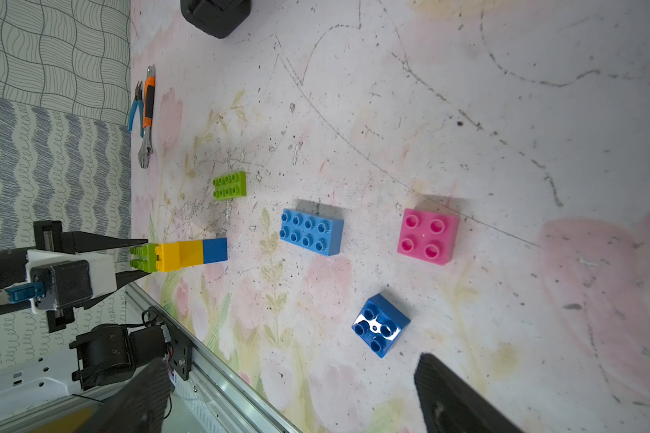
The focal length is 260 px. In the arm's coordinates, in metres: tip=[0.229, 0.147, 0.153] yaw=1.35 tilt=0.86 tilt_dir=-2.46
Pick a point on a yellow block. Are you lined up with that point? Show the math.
Yellow block: at (184, 252)
Going straight down, the gripper lands at: (415, 298)
Error right in the picture: about -0.255 m
Error up in the picture: about 0.023 m
Picture right, in the arm's axes = (cos(yaw), sin(yaw)) = (cos(1.35), sin(1.35)) = (0.219, 0.976)
Picture up, in the arm's axes = (-sin(yaw), cos(yaw)) = (-0.976, 0.219)
Move = error right * picture right + error up * picture up = -0.255 * (0.219, 0.976) + 0.023 * (-0.976, 0.219) = (-0.078, -0.244) m
Goal = tip + move = (0.229, 0.147) + (-0.078, -0.244) = (0.151, -0.097) m
Distance to move = sqrt((-0.078)^2 + (-0.244)^2) = 0.256 m
Lined up (within 0.02 m)? 0.256 >= 0.02, so no
